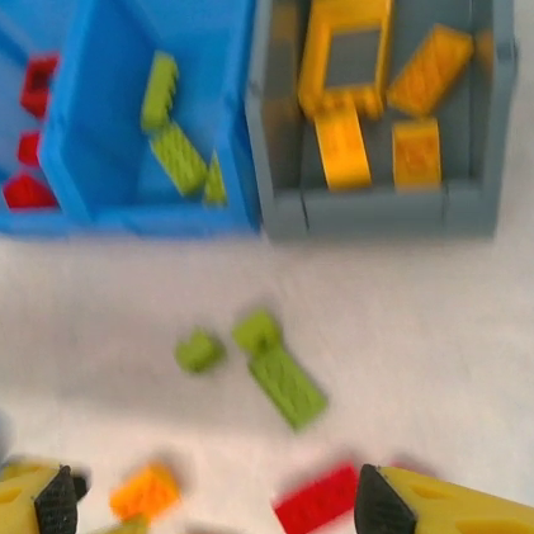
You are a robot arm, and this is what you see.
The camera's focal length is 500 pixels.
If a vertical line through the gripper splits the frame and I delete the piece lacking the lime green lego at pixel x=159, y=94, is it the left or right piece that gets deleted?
right
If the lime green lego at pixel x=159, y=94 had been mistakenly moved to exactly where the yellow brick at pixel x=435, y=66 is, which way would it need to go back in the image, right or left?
left
